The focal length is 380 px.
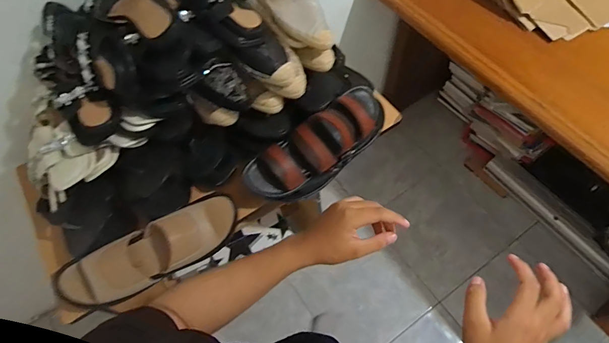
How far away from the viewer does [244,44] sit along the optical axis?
65.7 centimetres

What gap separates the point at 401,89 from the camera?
1573 millimetres

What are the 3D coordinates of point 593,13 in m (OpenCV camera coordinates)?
(0.731, -0.400, 0.948)

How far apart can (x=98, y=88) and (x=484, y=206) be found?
1477 millimetres

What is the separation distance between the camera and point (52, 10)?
1.999 feet

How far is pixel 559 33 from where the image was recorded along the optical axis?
0.922m

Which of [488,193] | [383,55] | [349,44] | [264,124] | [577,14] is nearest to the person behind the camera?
[264,124]

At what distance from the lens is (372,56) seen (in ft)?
4.499

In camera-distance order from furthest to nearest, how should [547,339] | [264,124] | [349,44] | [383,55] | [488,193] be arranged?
[488,193]
[383,55]
[349,44]
[264,124]
[547,339]

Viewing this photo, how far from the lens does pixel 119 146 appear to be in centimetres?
68.6

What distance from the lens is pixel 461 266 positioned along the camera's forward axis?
4.490ft

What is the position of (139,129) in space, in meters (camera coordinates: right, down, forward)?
(-0.293, -0.074, 0.667)

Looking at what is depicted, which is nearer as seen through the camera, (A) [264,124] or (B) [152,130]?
(B) [152,130]

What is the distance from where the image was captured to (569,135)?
0.821 meters

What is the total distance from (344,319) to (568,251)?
0.875m

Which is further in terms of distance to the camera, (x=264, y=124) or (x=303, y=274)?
(x=303, y=274)

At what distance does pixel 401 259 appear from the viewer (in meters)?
1.408

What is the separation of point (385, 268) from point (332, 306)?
24.1 centimetres

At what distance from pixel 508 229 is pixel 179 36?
1447mm

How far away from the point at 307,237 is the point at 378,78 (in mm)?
1147

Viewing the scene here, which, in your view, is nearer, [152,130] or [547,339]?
[547,339]

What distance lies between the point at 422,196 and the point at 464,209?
0.534 ft

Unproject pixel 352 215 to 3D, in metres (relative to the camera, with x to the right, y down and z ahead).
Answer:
(0.056, 0.051, 0.438)
